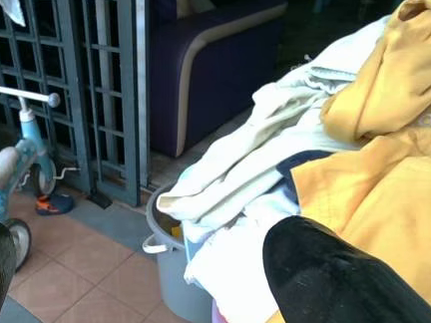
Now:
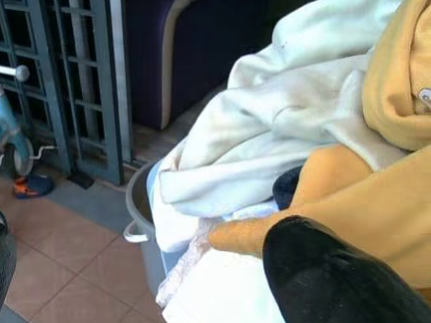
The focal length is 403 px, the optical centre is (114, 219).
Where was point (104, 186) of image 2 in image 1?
[121, 207]
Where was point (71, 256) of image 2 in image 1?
[90, 268]
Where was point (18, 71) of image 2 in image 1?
[50, 97]
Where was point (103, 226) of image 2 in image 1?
[120, 242]
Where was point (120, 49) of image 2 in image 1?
[142, 82]
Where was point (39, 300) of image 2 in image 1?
[59, 307]
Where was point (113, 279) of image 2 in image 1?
[129, 290]
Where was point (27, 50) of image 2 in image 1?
[58, 80]
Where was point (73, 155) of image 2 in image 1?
[93, 176]
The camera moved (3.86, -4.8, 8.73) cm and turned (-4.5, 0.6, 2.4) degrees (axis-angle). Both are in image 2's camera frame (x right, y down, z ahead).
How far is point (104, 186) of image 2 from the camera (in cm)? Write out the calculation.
Same point in image 1: (121, 207)
Lens distortion: small
Without the rotation = (121, 207) rotated by (4.5, -0.6, -2.4) degrees = (116, 175)
Shift in x = 116 - 104 = 12 px
Pixels from centre = 116 - 114 = 2 px
Depth = (focal length * move right - pixels from centre * move ahead) / shift = (403 * 3.86 - 2 * 8.73) / 12 = (1555.58 - 17.46) / 12 = 1538.12 / 12 = 128.2 cm
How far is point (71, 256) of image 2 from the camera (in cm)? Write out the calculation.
Same point in image 1: (90, 268)
Lens distortion: small
Without the rotation = (90, 268) rotated by (4.5, -0.6, -2.4) degrees = (87, 237)
Shift in y = 237 - 256 = -19 px
Pixels from centre = 237 - 219 = 18 px
Depth = (focal length * move down - pixels from centre * move ahead) / shift = (403 * (-4.8) - 18 * 8.73) / (-19) = (-1934.4 - 157.14) / (-19) = -2091.54 / (-19) = 110.1 cm
